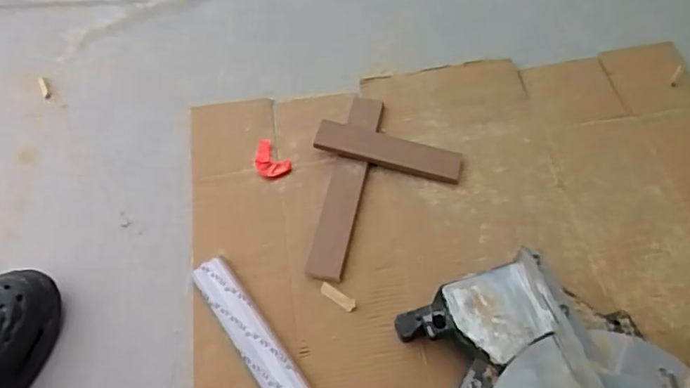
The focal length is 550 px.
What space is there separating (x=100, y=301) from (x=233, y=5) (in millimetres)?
576

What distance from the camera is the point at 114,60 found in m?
0.944

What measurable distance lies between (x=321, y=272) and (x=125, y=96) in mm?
467

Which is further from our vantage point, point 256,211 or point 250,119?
point 250,119

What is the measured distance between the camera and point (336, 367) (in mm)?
661

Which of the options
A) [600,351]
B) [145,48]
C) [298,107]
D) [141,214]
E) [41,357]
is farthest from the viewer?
[145,48]

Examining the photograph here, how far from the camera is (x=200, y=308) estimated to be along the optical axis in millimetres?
706

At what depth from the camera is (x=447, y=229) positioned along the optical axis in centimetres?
74.5

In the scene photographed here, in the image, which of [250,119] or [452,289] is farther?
[250,119]

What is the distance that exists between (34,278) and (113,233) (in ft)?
0.383

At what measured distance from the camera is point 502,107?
83.5 cm

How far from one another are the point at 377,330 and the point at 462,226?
184 millimetres

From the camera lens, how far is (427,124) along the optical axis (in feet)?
2.738

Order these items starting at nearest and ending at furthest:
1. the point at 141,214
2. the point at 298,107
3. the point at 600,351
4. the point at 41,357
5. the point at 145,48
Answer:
the point at 600,351 < the point at 41,357 < the point at 141,214 < the point at 298,107 < the point at 145,48

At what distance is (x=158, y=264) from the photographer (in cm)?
74.1

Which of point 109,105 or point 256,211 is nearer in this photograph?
point 256,211

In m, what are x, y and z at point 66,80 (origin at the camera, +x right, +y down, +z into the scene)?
(-0.470, -0.191, 0.926)

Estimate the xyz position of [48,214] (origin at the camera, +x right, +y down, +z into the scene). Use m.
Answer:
(-0.432, 0.029, 0.801)

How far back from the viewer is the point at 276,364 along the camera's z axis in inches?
25.65

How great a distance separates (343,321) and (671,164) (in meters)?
0.505

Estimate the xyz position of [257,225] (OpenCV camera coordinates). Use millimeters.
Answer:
(-120, 44, 753)

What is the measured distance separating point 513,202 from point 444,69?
25.3cm

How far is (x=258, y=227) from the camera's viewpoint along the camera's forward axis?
29.59 inches
